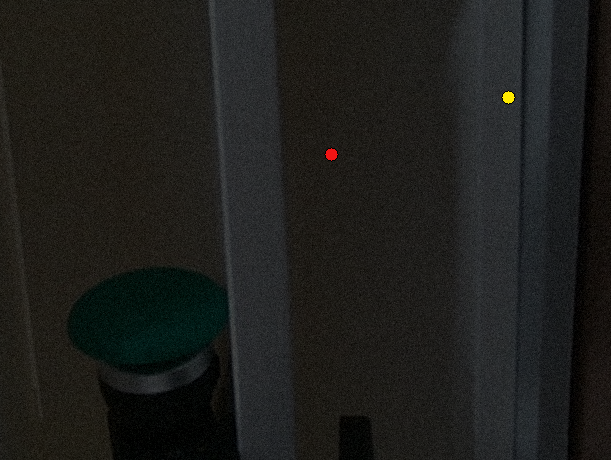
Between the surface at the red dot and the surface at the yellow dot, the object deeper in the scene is the surface at the red dot.
